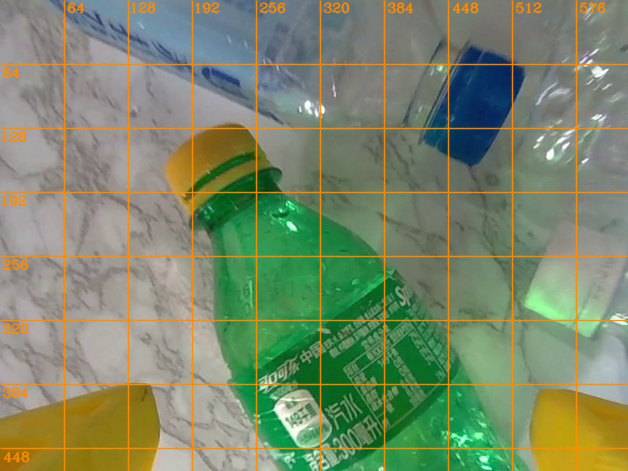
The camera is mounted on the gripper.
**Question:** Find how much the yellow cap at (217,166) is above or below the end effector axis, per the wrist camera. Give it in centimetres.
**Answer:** 2.8cm up

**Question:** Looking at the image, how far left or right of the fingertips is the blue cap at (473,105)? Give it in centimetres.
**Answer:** 3.5cm to the right

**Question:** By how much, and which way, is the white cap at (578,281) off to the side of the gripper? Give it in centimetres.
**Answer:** 6.5cm to the right

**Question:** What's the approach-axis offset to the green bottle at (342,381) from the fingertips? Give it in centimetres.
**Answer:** 2.0cm

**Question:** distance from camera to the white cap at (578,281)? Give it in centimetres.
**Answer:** 13.6cm

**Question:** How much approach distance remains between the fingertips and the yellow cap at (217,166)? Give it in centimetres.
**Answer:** 6.3cm

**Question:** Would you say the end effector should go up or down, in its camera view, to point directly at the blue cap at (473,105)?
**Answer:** Up

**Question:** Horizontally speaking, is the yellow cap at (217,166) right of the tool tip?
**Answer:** No

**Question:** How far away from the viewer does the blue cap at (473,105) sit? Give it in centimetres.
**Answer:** 13.5cm

